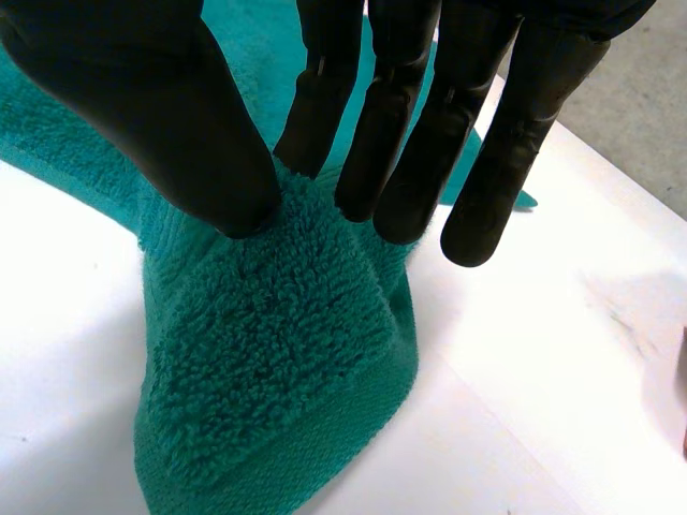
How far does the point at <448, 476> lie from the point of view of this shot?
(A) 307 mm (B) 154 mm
B
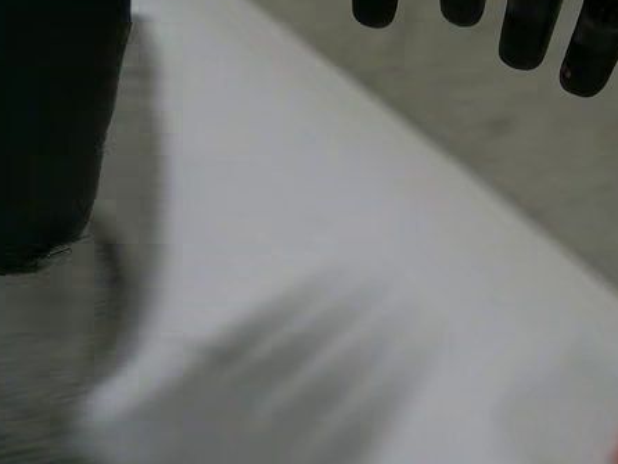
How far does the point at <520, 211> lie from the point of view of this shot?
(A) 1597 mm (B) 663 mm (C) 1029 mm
B
